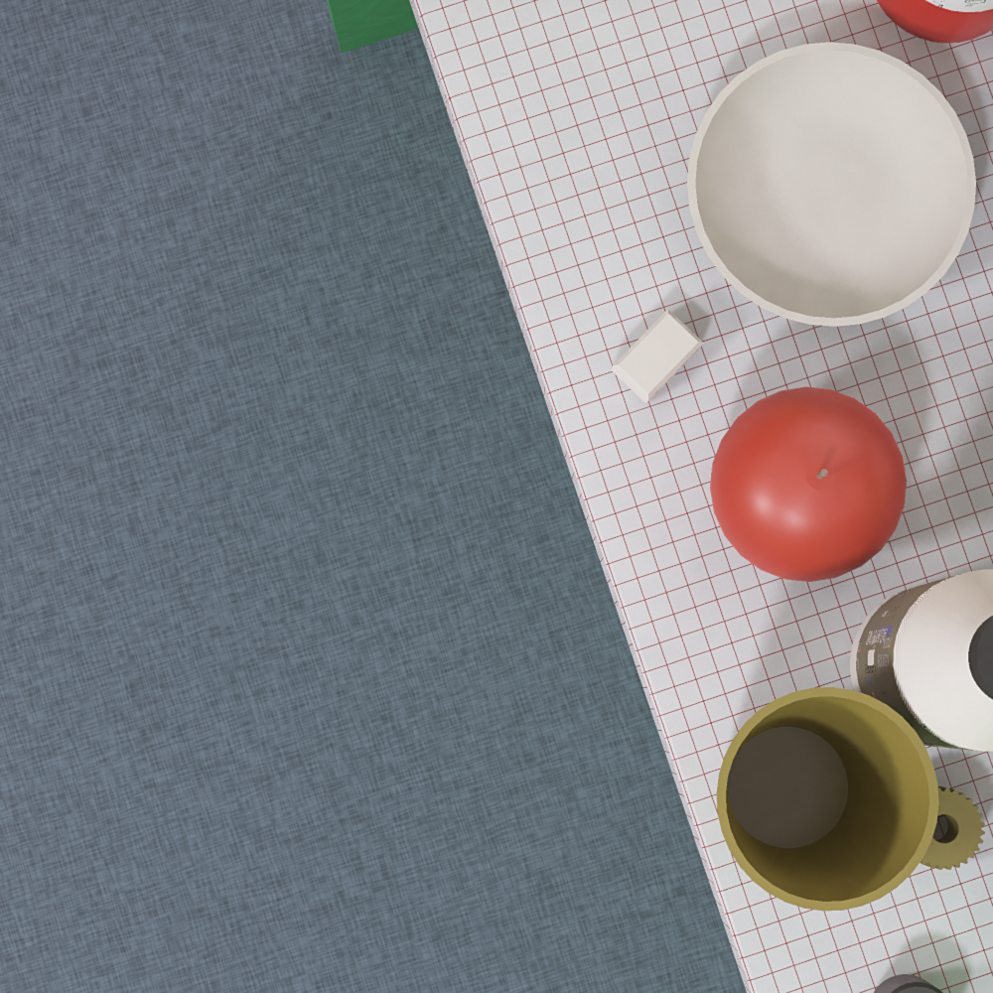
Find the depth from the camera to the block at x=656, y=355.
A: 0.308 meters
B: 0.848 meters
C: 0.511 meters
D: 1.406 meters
B
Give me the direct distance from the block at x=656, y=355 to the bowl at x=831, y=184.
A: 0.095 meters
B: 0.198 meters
A
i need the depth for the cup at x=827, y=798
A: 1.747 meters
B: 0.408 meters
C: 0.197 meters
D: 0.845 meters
D
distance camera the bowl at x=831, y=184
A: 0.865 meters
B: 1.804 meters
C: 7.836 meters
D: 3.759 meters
A
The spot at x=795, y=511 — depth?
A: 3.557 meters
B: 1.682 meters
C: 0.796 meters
C
